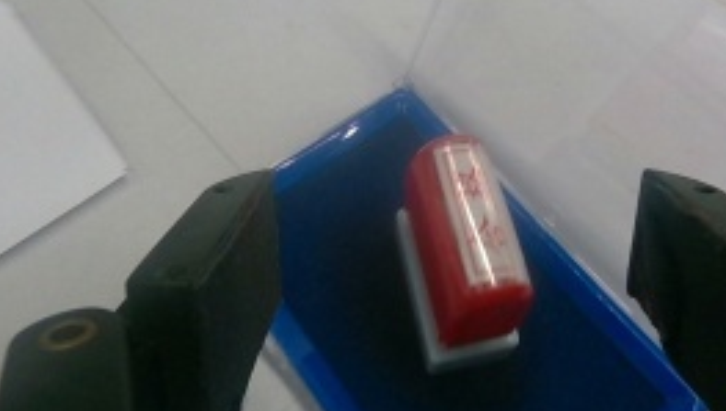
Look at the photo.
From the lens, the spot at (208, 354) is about 7.4 cm away.
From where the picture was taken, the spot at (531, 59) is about 22.5 cm away.
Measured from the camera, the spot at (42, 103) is 22.4 cm away.
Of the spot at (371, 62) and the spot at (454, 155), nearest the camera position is the spot at (454, 155).
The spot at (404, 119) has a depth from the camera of 19.7 cm.
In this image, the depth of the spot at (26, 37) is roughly 23.9 cm.
